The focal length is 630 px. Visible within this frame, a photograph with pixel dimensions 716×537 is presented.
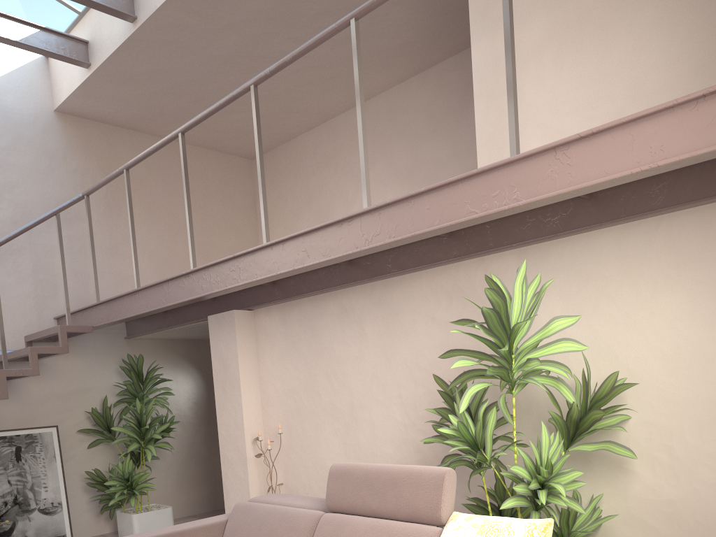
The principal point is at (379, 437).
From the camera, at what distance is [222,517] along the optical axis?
3.94 m

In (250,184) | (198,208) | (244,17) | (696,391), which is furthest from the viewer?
(250,184)

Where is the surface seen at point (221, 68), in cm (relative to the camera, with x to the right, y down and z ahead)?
(-141, -330, 567)

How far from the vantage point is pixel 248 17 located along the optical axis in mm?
4932

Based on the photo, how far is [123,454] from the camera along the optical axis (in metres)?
5.97

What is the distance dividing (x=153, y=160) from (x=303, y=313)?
3636mm

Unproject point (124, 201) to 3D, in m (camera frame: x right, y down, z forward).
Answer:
(-2.72, -2.52, 6.76)

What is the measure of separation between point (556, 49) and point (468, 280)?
4.05ft

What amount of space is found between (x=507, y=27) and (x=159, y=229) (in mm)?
5390

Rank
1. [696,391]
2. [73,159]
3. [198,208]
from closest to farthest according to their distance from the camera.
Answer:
[696,391] → [73,159] → [198,208]

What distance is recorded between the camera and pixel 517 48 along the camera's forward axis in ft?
11.3

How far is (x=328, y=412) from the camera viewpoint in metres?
4.68

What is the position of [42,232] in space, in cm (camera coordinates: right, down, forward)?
(-329, -200, 618)

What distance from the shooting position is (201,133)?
701cm

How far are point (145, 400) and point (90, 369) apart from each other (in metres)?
0.62

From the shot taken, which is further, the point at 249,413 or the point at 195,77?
the point at 195,77

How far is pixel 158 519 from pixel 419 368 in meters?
3.55

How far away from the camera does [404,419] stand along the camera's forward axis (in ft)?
13.6

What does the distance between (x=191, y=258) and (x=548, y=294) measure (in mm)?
2516

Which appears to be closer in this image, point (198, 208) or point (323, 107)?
point (323, 107)

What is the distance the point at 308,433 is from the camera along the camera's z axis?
15.9 feet

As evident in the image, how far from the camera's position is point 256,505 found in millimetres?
3737

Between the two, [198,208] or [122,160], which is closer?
[122,160]
